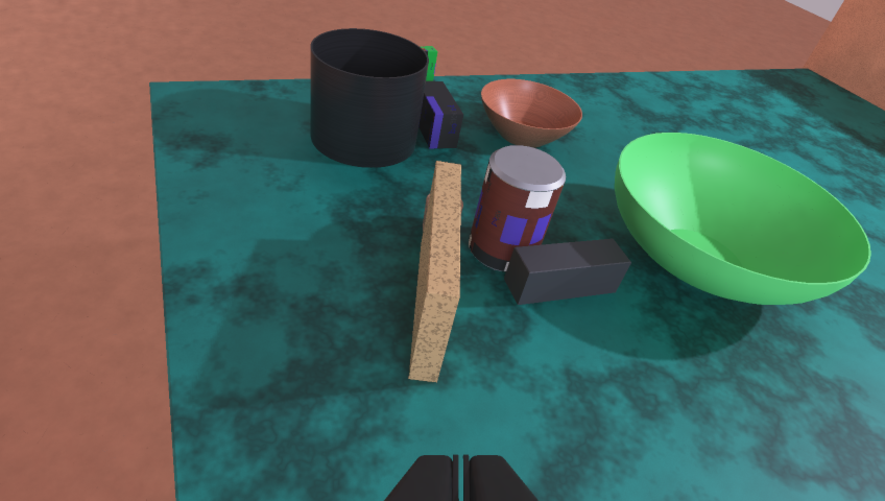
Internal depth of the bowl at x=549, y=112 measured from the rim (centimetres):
4.8
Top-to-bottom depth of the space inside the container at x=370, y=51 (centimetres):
10.8
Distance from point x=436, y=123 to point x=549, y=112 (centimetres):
20.4
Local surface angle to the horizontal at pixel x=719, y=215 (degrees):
33
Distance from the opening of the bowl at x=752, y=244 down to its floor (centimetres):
8.7
